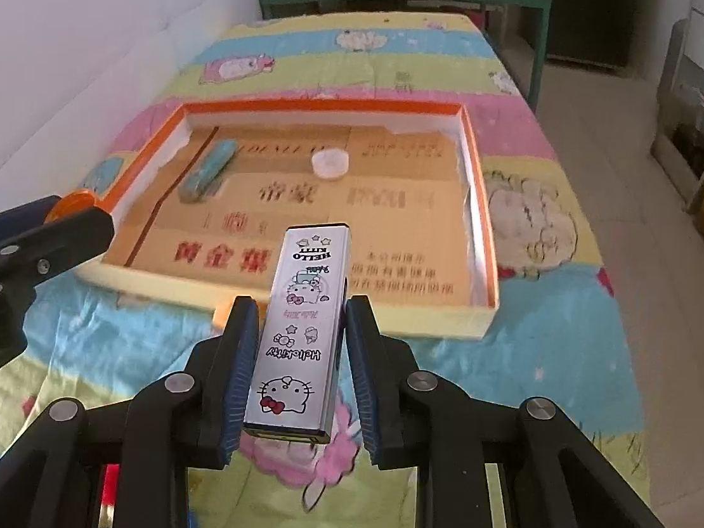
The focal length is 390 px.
The white Hello Kitty tin at pixel (292, 397) less wide than 5 cm? True or false?
Answer:
true
Camera distance of the shallow orange-rimmed cardboard tray at pixel (411, 199)?
Answer:
29.8 cm
Give me the range from the camera to the white Hello Kitty tin at pixel (292, 397).
Answer:
9.8 cm
